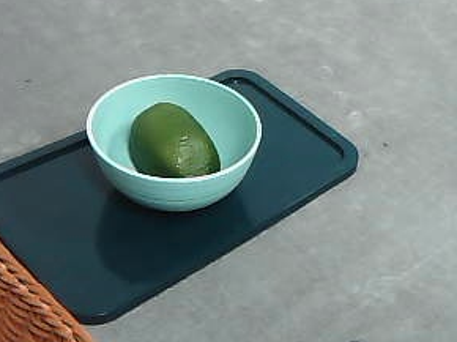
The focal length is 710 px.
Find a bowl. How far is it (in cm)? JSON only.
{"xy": [112, 112], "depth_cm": 53.2}
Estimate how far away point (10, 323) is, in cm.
39.4
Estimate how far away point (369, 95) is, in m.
0.675
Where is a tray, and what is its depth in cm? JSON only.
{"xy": [68, 240], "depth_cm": 49.5}
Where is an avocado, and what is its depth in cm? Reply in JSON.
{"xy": [172, 141], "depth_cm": 51.5}
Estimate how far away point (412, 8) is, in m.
0.805
